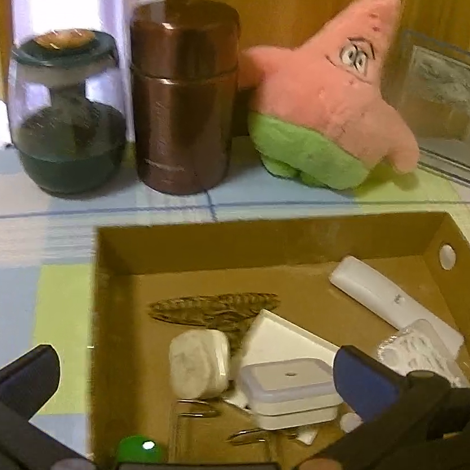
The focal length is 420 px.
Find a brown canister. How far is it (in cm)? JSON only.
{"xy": [183, 97], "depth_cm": 38.2}
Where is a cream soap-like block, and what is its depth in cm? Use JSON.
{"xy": [200, 362], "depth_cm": 28.1}
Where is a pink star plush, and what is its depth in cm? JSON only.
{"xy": [328, 97], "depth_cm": 39.3}
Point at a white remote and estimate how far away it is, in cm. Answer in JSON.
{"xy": [390, 302], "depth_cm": 35.1}
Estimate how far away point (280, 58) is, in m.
0.421
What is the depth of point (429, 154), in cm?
50.8
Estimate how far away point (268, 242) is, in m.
0.368
